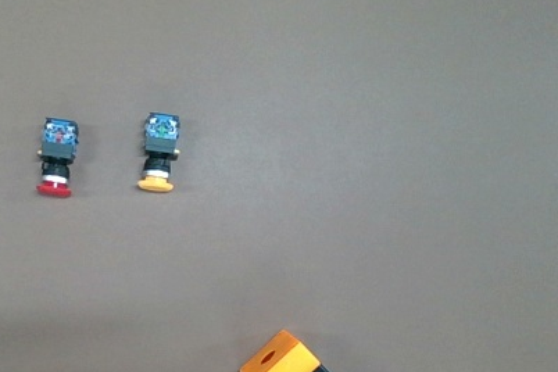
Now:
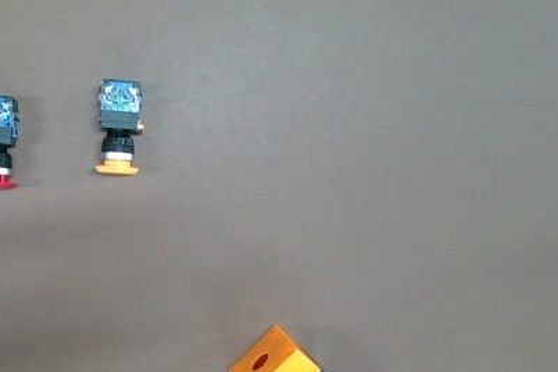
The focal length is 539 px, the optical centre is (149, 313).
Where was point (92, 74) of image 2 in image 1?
[140, 109]
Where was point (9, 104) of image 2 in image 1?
[72, 127]
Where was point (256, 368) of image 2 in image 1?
[264, 362]
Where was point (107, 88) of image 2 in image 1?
[152, 119]
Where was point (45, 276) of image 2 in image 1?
[87, 273]
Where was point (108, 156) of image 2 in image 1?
[149, 173]
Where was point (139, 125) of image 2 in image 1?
[176, 150]
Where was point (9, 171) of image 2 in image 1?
[67, 181]
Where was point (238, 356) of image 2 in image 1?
[249, 355]
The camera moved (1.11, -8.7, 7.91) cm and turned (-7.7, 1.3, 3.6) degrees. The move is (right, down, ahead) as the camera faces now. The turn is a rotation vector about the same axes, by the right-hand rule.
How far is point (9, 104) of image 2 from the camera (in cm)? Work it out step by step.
Same point in image 1: (72, 127)
Lens distortion: small
Without the rotation = (72, 127) rotated by (7.7, -1.3, -3.6) degrees = (40, 47)
Disparity in y = 47 − 104 = -57 px
Pixels from centre = 47 − 313 = -266 px
Depth = (focal length × move down − pixels from centre × move ahead) ÷ disparity = (539 × (-8.7) − (-266) × 7.91) ÷ (-57) = (-4689.3 − (-2104.06)) ÷ (-57) = -2585.24 ÷ (-57) = 45.4 cm
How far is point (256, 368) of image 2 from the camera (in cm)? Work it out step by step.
Same point in image 1: (264, 362)
Lens distortion: small
Without the rotation = (264, 362) rotated by (7.7, -1.3, -3.6) degrees = (252, 283)
Disparity in y = 283 − 368 = -85 px
Pixels from centre = 283 − 313 = -30 px
Depth = (focal length × move down − pixels from centre × move ahead) ÷ disparity = (539 × (-8.7) − (-30) × 7.91) ÷ (-85) = (-4689.3 − (-237.3)) ÷ (-85) = -4452 ÷ (-85) = 52.4 cm
